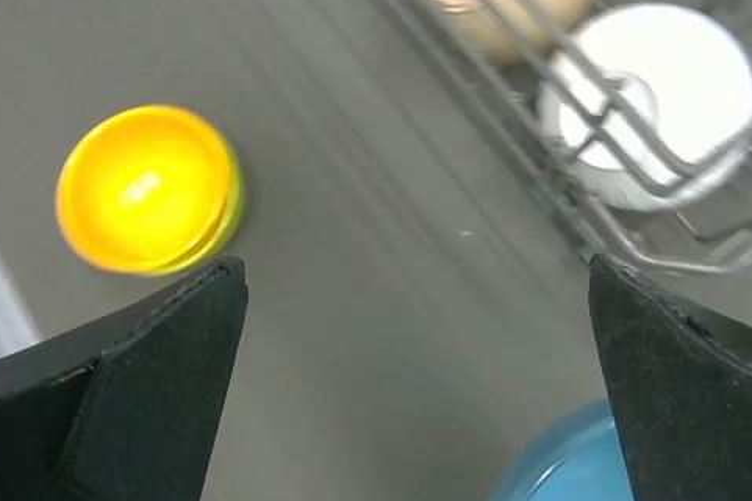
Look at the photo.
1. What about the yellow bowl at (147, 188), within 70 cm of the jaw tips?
yes
